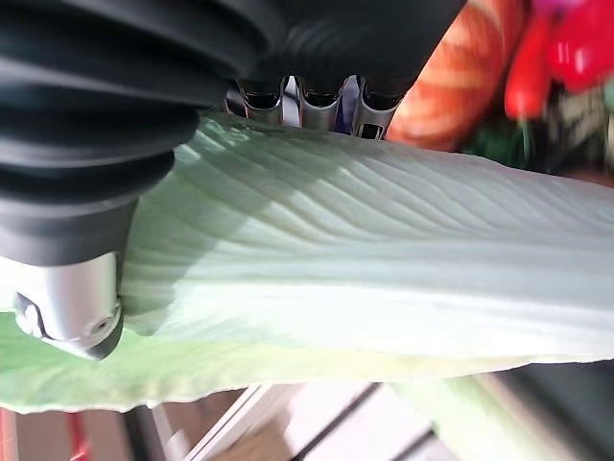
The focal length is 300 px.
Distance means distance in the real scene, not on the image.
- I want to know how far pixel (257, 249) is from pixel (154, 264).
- around 3.0 cm
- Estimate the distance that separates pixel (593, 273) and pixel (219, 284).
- around 11.6 cm
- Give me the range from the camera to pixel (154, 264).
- around 8.7 cm
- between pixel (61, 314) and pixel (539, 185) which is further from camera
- pixel (539, 185)
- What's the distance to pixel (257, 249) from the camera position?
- around 8.9 cm
